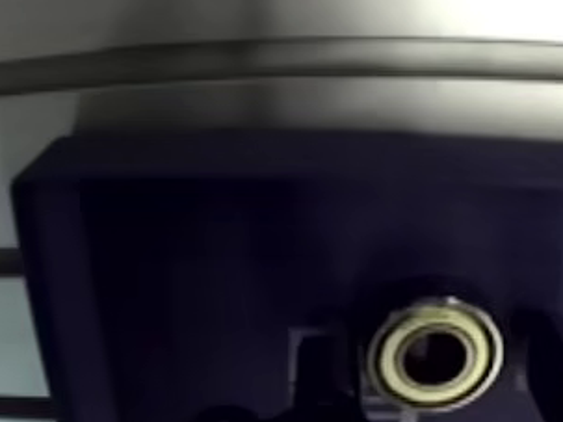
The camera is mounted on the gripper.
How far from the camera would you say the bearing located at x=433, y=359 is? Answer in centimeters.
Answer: 17.6
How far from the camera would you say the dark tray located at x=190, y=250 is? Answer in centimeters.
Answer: 17.4
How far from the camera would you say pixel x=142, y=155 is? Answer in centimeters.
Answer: 15.1
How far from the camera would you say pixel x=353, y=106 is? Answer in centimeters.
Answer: 16.4
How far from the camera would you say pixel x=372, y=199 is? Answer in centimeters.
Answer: 16.6
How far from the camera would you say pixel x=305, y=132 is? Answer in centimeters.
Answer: 16.3
